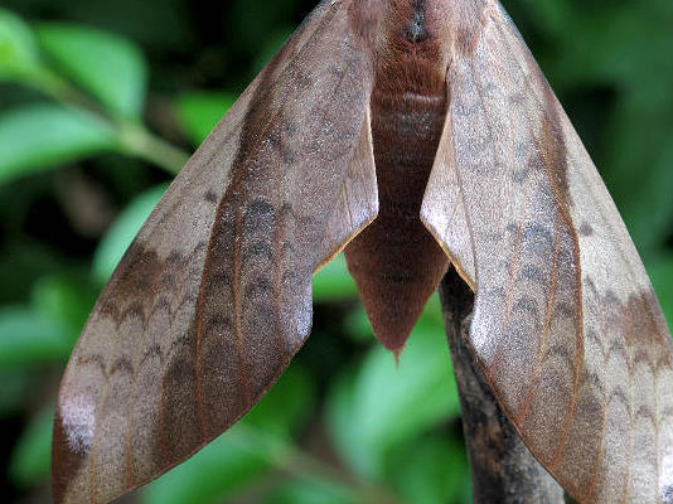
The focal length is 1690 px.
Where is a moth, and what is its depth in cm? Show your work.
Location: (401, 207)
Endpoints: (139, 237), (643, 272)
Size in the image = √((643 - 139)² + (272 - 237)²) = 505 px
Actual size ≈ 4.5 cm
Depth = focal length · actual size / size in the image = 1690 · 4.5 / 505 = 15.1 cm
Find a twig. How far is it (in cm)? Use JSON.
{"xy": [490, 439], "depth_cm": 14.7}
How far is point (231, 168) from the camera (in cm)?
15.6
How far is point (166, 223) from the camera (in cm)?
15.7
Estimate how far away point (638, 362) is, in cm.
15.0
